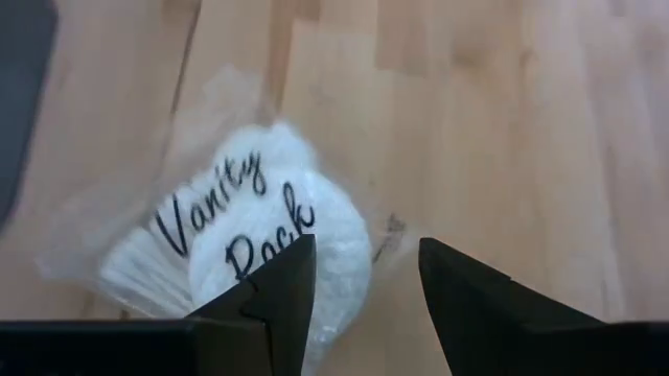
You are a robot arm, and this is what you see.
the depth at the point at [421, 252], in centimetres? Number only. 10.4
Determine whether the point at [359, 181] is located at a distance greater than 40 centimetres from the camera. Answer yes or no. no
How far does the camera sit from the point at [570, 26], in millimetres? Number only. 254
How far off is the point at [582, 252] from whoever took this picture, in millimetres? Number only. 194
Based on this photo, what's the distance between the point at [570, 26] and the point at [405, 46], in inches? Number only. 5.7
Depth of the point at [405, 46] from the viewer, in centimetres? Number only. 21.2
